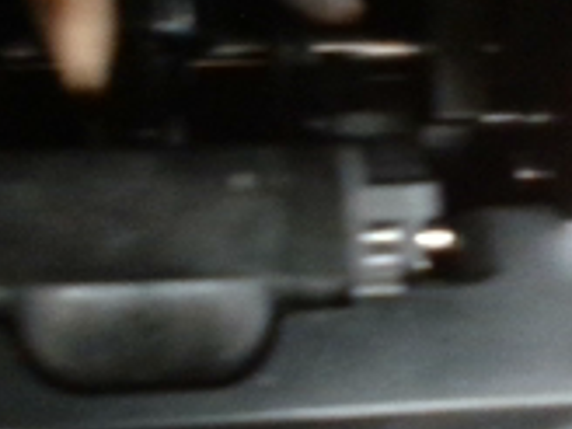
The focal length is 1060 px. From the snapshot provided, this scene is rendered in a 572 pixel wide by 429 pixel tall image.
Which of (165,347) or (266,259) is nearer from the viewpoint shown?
(266,259)

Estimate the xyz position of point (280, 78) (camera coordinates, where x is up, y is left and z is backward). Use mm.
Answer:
(14, 1, -109)

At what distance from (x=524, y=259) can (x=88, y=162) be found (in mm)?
50

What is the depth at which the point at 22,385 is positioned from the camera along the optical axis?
0.310ft

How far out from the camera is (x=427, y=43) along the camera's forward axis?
0.359ft

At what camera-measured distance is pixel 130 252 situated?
2.71 inches

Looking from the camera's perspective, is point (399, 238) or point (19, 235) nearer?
point (19, 235)

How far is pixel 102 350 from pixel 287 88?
0.110 feet

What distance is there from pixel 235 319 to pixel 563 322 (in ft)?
0.102

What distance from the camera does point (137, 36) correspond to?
0.099 m

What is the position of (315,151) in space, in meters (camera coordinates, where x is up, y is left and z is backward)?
(0.004, -0.002, -0.071)

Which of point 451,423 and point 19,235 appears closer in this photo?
point 19,235

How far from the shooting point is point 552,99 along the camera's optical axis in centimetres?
10.5

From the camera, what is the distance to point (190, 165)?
70 mm

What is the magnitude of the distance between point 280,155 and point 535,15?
4.6 cm

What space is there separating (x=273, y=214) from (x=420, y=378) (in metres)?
0.034

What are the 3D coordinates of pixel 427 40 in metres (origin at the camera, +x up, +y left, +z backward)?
(0.018, -0.014, -0.109)

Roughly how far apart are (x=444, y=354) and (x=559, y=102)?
0.027 meters

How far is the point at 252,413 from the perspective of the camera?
9.5 cm

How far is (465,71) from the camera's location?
0.358ft

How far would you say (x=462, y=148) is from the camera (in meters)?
0.111
